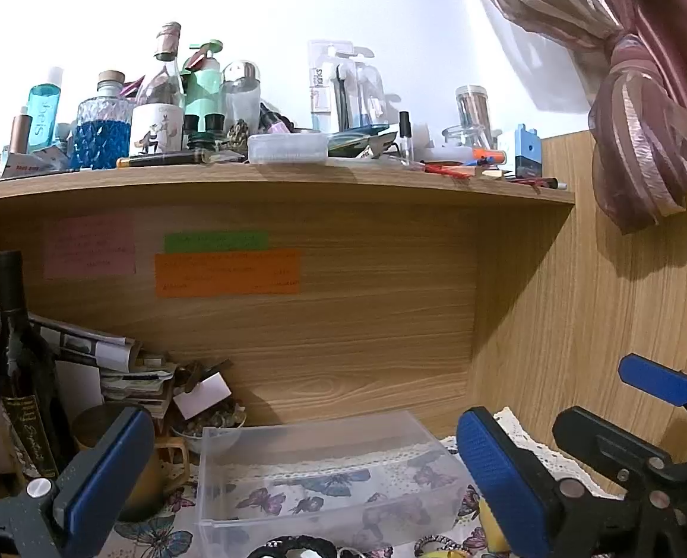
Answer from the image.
**What distance separates pixel (423, 195) from pixel (509, 361), in centimetres?**
approximately 31.7 cm

**Let me know the depth of pixel (326, 241). In centimetres, please.**
approximately 52.8 cm

**Distance of pixel (509, 361) from the lens, in centimetres?**
approximately 53.4 cm

